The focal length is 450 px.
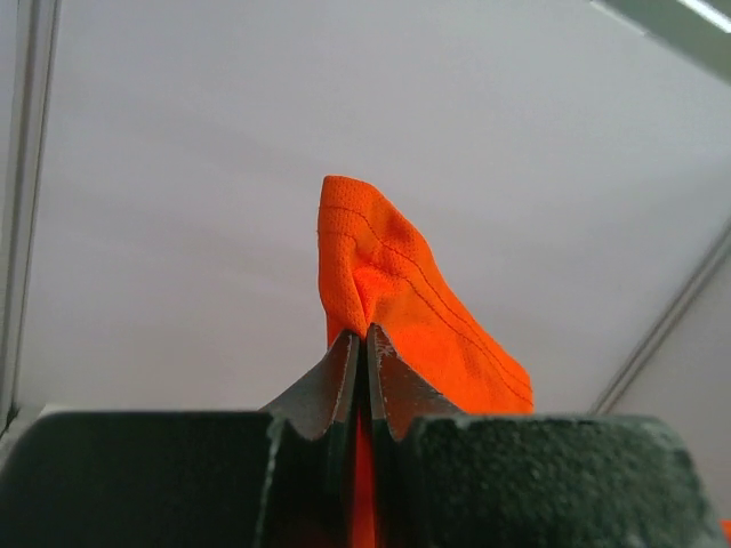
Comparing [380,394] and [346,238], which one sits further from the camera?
[346,238]

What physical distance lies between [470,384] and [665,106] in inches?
30.79

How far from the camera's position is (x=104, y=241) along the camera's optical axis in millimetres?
674

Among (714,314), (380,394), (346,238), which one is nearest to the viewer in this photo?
(380,394)

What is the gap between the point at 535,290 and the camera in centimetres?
86.6

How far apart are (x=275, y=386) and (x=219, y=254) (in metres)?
0.297

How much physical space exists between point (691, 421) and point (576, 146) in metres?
0.599

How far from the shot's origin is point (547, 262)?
2.751ft

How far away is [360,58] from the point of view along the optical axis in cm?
61.7

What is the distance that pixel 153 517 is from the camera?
0.096ft

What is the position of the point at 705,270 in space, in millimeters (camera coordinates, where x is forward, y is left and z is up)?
(909, -692, 23)

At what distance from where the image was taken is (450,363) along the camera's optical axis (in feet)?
0.580

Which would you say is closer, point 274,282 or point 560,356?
point 274,282

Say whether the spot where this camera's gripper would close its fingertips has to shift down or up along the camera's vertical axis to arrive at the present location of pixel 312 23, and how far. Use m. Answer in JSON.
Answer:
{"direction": "up", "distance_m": 0.358}

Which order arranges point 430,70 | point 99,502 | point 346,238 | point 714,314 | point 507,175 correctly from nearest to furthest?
1. point 99,502
2. point 346,238
3. point 430,70
4. point 507,175
5. point 714,314

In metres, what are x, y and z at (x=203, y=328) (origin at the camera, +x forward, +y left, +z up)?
(0.779, 0.286, -0.082)

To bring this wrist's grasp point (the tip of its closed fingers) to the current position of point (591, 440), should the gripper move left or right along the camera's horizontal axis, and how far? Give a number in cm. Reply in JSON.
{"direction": "right", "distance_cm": 1.8}

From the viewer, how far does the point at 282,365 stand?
84.8 cm

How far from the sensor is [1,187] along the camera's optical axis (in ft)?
1.843

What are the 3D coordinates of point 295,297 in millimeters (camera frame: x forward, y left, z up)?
(781, 127, -28)

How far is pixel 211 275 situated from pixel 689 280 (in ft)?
3.105

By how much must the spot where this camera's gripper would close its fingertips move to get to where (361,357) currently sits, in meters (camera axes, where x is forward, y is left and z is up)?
(-0.034, 0.000, -0.003)

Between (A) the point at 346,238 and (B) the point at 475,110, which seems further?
(B) the point at 475,110

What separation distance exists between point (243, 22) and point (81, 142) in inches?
10.79

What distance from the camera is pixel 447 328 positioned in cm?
17.2

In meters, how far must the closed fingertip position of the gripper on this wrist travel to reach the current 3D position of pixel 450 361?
0.046

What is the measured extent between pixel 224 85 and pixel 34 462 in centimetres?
65.9
